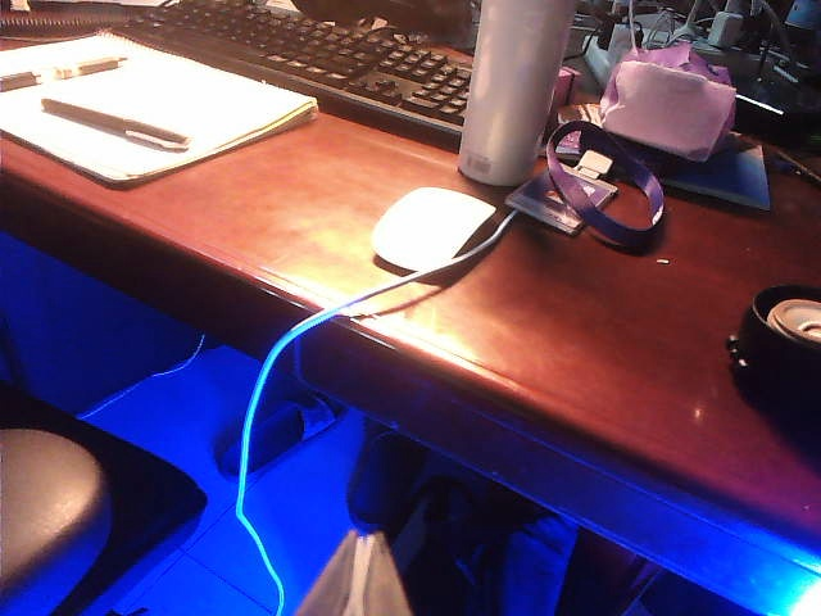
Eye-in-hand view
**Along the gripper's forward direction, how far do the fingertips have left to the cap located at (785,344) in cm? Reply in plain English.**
About 17 cm.

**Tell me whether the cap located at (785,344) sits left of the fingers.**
no

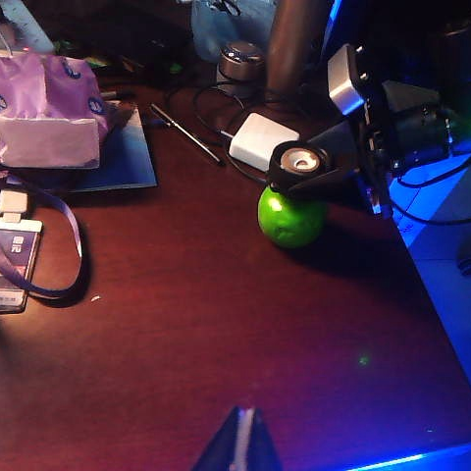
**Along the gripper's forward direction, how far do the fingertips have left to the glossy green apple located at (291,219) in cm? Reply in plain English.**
About 37 cm.

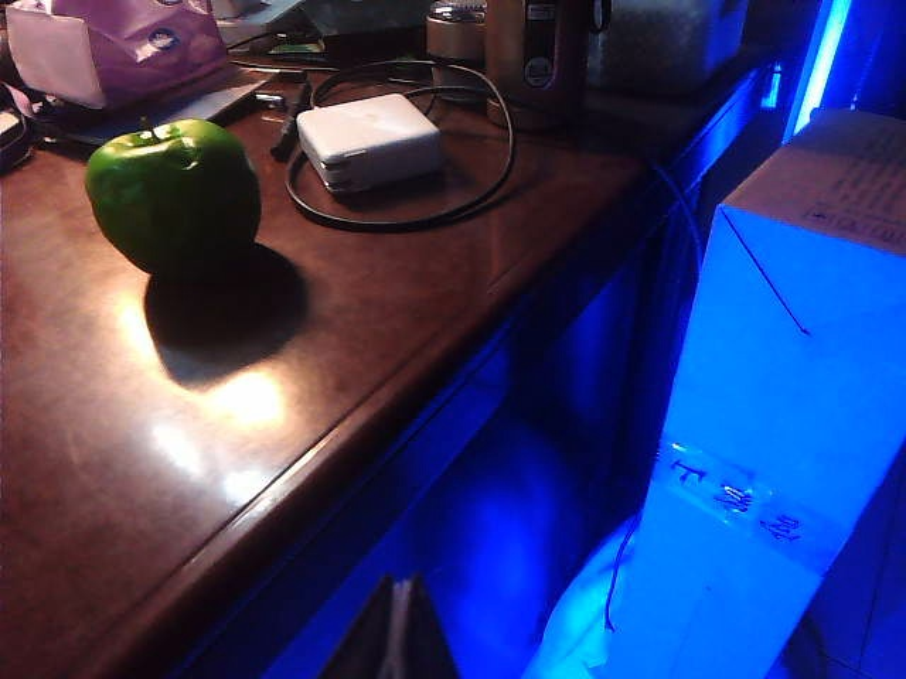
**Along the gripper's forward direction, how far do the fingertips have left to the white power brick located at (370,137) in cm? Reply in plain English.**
About 35 cm.

